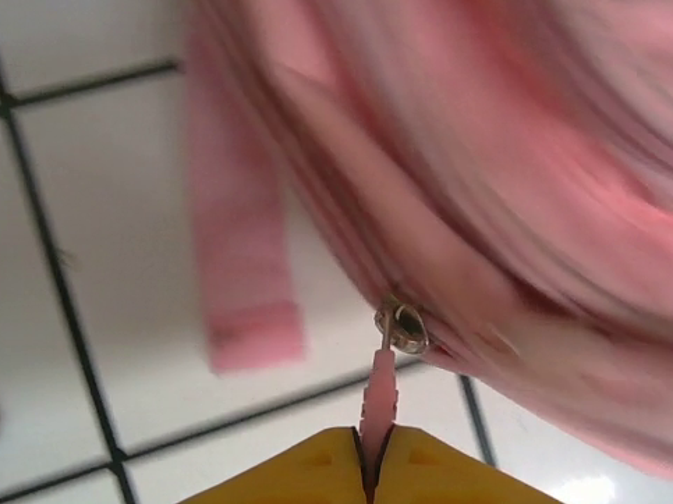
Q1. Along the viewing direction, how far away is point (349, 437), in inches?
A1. Around 3.4 inches.

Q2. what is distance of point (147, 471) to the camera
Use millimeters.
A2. 150 millimeters.

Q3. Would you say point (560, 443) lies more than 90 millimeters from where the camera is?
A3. yes

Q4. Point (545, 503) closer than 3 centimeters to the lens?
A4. no

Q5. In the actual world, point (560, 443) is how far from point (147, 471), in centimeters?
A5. 12.0 centimeters or so.

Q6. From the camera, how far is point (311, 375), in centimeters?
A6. Its depth is about 15.6 centimeters.

